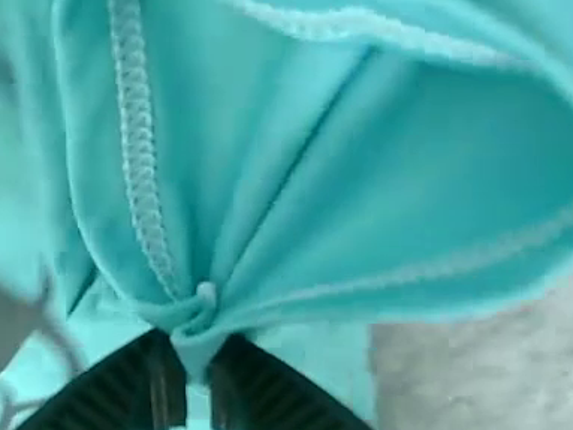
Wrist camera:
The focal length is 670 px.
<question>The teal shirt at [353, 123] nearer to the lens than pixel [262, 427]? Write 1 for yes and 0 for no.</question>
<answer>0</answer>
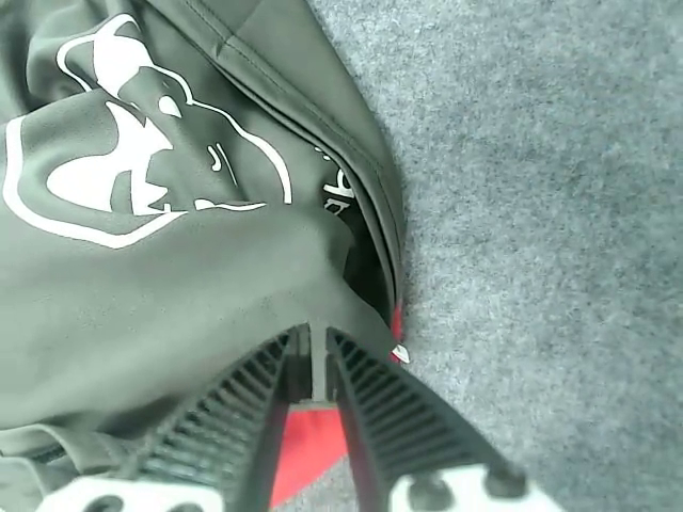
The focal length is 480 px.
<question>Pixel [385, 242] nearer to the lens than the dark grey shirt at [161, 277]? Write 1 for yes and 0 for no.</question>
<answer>0</answer>
